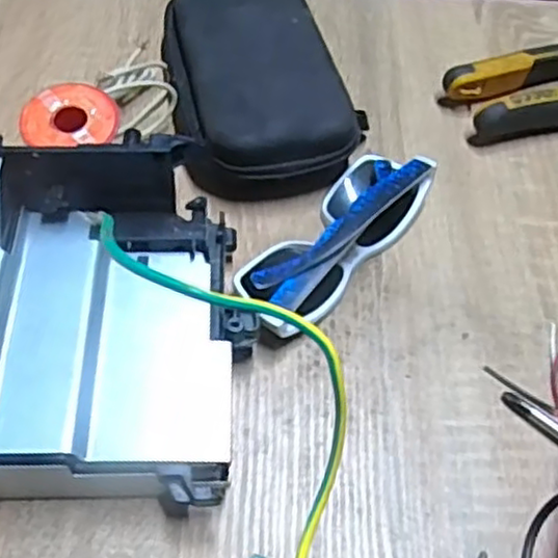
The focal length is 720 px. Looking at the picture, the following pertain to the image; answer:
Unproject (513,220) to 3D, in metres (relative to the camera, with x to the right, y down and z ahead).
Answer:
(0.140, -0.035, 0.435)

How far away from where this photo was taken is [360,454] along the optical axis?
34.9cm

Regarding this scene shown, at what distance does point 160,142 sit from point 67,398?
0.120 meters

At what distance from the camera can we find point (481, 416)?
0.367 metres

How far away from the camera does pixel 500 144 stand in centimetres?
46.8

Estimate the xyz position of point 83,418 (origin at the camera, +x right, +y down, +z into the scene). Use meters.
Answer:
(-0.083, 0.059, 0.308)

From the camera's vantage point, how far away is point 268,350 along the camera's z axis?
376 millimetres

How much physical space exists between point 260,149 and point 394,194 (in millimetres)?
77

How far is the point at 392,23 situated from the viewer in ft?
1.740

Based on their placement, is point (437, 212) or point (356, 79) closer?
point (437, 212)

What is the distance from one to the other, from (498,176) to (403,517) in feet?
0.726

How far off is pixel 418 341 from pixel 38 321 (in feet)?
0.627

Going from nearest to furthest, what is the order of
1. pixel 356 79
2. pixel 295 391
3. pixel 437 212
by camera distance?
pixel 295 391 < pixel 437 212 < pixel 356 79

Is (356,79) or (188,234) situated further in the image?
(356,79)

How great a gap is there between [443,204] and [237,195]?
0.408ft

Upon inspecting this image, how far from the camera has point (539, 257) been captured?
0.420 m

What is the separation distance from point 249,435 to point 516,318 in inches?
6.23

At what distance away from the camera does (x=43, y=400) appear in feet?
1.003

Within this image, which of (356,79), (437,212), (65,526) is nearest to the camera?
(65,526)

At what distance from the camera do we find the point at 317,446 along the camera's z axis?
0.350 metres

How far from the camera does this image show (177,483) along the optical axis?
30.9cm

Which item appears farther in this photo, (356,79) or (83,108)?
(356,79)

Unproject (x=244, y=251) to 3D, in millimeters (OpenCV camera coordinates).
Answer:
(-20, -16, 410)
